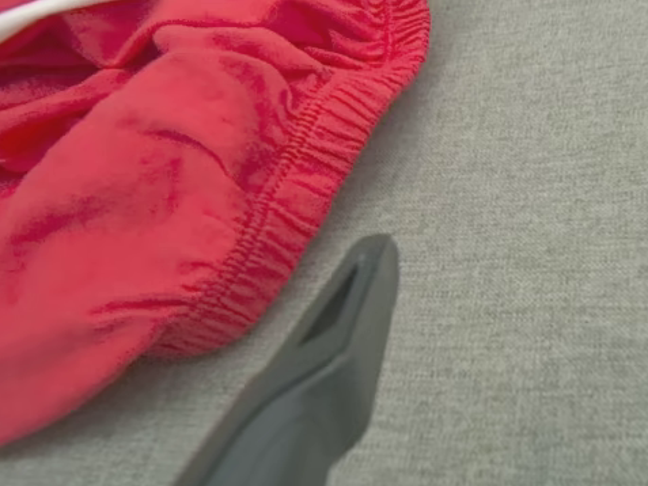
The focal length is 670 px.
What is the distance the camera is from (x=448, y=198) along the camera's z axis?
0.177 m

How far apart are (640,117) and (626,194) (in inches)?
1.08

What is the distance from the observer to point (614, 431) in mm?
122

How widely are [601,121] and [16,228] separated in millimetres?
157

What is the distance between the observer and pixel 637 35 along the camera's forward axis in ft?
0.605

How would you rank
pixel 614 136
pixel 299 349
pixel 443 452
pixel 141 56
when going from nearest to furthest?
pixel 299 349, pixel 443 452, pixel 614 136, pixel 141 56

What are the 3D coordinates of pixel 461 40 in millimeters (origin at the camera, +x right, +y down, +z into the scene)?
(46, -69, 222)

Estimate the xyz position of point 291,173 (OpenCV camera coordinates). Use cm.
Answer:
(-0.8, -1.8, 18.0)

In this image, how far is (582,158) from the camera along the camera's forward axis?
0.540 feet

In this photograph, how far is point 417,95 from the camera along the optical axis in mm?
212

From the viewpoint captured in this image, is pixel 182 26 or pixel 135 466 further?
pixel 182 26

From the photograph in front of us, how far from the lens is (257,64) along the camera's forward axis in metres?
0.185

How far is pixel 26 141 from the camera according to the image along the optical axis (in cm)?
26.7

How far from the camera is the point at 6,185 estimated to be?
284 millimetres

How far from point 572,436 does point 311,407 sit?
6.8cm

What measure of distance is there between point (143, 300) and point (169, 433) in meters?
0.034

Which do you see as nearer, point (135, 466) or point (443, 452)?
point (443, 452)

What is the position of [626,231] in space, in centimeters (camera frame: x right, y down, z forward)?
(6.9, -0.2, 14.5)

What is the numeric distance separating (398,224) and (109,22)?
0.459 feet

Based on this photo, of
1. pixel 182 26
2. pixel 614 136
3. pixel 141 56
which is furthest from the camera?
pixel 141 56

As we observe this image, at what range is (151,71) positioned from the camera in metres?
0.200

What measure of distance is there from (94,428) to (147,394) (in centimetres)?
1.6

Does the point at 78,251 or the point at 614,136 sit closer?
the point at 614,136
